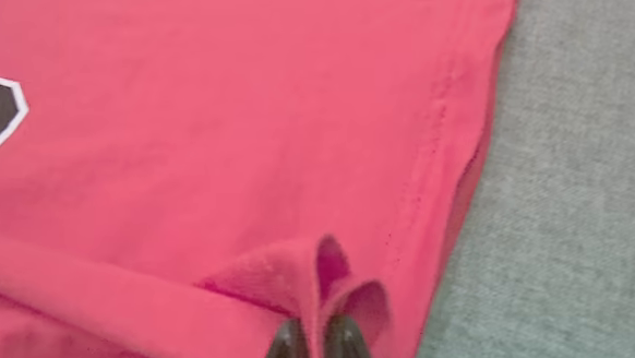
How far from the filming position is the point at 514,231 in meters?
0.139

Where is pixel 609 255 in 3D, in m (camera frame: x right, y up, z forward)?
(0.073, -0.019, 0.134)

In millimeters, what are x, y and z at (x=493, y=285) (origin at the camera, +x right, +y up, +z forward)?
(44, -26, 131)

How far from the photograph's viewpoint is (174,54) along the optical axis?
187 mm

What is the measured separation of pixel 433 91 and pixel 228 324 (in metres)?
0.093

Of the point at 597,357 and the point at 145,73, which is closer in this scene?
the point at 597,357

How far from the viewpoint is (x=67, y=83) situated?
7.17 inches

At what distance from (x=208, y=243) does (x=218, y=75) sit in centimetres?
6.2

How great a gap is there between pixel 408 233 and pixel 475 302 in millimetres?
24

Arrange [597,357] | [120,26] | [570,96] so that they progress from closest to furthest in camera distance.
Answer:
[597,357]
[570,96]
[120,26]

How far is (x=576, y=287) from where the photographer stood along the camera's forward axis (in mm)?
129

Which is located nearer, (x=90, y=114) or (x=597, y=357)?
(x=597, y=357)

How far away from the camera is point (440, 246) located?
134 millimetres

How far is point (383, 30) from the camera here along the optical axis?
0.185m

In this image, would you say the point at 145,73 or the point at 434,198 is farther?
the point at 145,73

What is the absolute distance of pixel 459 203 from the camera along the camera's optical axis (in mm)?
143

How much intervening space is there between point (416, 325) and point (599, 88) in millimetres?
95

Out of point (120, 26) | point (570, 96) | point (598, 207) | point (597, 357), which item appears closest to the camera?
point (597, 357)

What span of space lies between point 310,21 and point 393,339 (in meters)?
0.115

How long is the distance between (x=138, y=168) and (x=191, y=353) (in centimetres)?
6.5

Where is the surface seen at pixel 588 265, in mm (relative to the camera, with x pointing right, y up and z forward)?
(67, -21, 132)

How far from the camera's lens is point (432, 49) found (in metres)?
0.177

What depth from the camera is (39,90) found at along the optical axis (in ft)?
0.597
